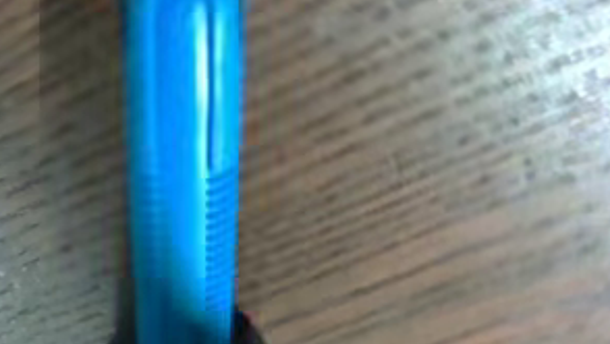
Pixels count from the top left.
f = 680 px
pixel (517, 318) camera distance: 105mm.
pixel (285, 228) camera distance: 85mm.
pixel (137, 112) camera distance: 59mm.
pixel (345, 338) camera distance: 102mm.
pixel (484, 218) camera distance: 90mm.
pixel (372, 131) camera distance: 77mm.
